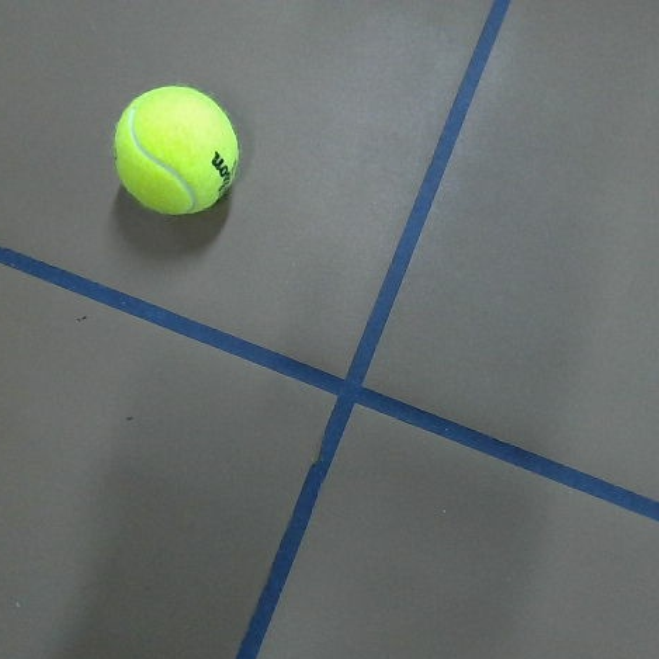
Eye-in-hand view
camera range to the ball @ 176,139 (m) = 0.328
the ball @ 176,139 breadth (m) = 0.064
